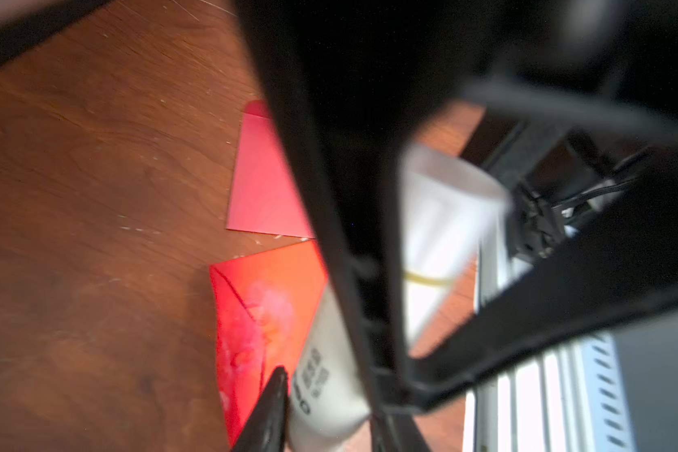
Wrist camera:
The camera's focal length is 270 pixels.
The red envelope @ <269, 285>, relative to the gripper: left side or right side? left
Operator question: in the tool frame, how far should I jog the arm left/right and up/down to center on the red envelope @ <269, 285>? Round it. left: 0.04 metres, then down: 0.04 metres
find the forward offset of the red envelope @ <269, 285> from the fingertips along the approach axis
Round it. 0.09 metres
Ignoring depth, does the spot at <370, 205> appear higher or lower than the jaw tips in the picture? higher
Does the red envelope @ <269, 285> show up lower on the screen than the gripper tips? no
